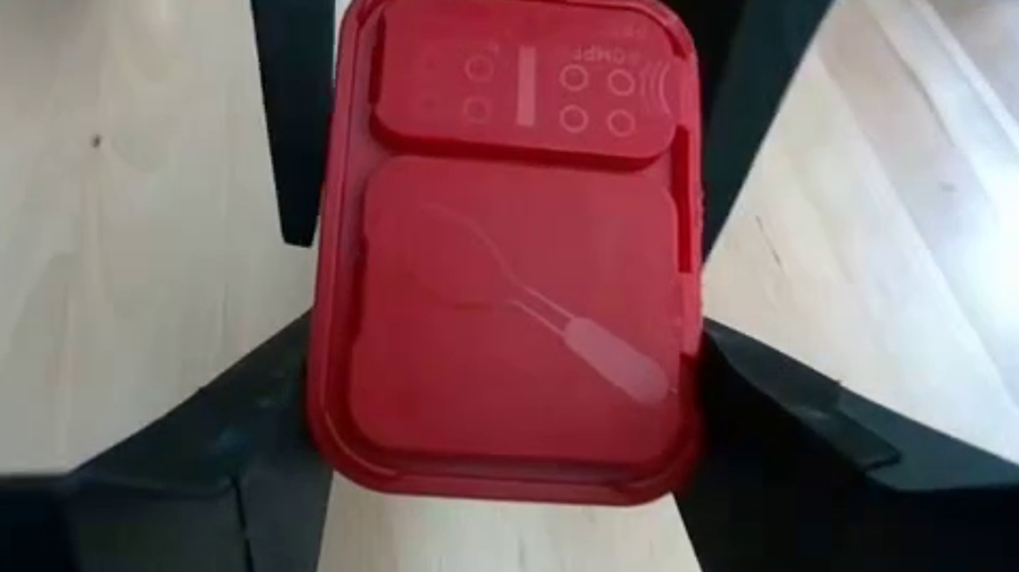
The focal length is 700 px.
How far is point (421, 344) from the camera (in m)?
0.077
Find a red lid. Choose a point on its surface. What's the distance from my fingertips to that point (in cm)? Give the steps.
Where the fingertips would meet: pixel (487, 348), depth ≈ 10.9 cm
Red lid: pixel (507, 225), depth ≈ 8.0 cm
Ahead = object depth - fingertip depth = 8.0 - 10.9 = -2.9 cm
Right of the fingertips ≈ 0.0 cm
Down from the fingertips ≈ -1.9 cm
Straight-line distance = sqrt(ahead^2 + right^2 + down^2) = sqrt((-2.9)^2 + 0.0^2 + (-1.9)^2) = 3.5 cm
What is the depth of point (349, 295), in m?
0.079
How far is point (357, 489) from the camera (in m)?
0.198
